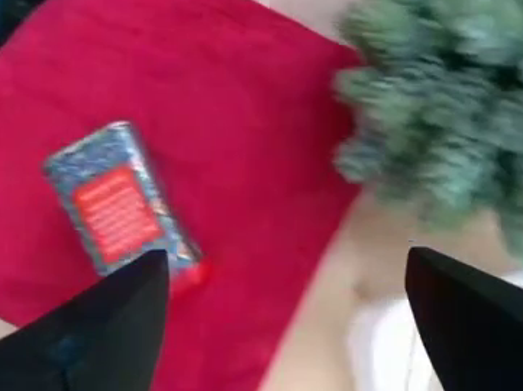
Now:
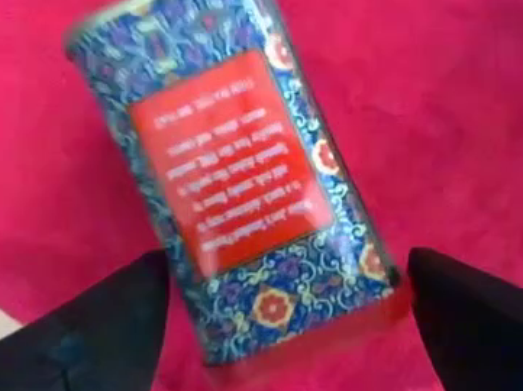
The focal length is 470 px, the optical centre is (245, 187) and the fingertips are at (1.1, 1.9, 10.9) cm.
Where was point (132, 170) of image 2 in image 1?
[74, 223]
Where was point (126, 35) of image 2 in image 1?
[69, 161]
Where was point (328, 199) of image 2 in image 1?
[161, 224]
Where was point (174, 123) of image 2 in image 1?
[91, 197]
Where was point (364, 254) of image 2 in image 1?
[180, 246]
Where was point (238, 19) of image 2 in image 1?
[117, 151]
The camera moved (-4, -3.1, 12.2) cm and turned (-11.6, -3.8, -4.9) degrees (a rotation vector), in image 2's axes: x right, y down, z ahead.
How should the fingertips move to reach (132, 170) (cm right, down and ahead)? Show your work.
In image 1: (74, 223)
Lens distortion: small
With the camera's turn undone = (74, 223) rotated by (11.6, 3.8, 4.9) degrees = (109, 114)
Disparity in y = 114 - 170 = -56 px
Pixels from centre = 114 - 187 = -73 px
Depth = (focal length · move down - pixels from centre · move ahead) / disparity = (470 · (-3.1) - (-73) · 12.2) / (-56) = (-1457 - (-890.6)) / (-56) = -566.4 / (-56) = 10.1 cm
Right of the camera = (x - centre x) · depth / focal length = (132 - 245) · 10.1 / 470 = -2.4 cm
Down from the camera = (y - centre y) · depth / focal length = (170 - 187) · 10.1 / 470 = -0.4 cm
Offset = (right, down, depth) - fingertips = (-2.4, -0.4, 10.1) - (1.1, 1.9, 10.9) = (-3.5, -2.3, -0.8) cm
Between the fingers? no
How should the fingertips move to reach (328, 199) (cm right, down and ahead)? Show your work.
In image 1: (161, 224)
Lens distortion: small
With the camera's turn undone = (161, 224) rotated by (11.6, 3.8, 4.9) degrees = (194, 123)
Disparity in x = 194 - 328 = -134 px
Pixels from centre = 194 - 245 = -51 px
Depth = (focal length · move right - pixels from centre · move ahead) / disparity = (470 · (-4) - (-51) · 12.2) / (-134) = (-1880 - (-622.2)) / (-134) = -1257.8 / (-134) = 9.4 cm
Right of the camera = (x - centre x) · depth / focal length = (328 - 245) · 9.4 / 470 = 1.7 cm
Down from the camera = (y - centre y) · depth / focal length = (199 - 187) · 9.4 / 470 = 0.2 cm
Offset = (right, down, depth) - fingertips = (1.7, 0.2, 9.4) - (1.1, 1.9, 10.9) = (0.6, -1.7, -1.5) cm
Between the fingers? no
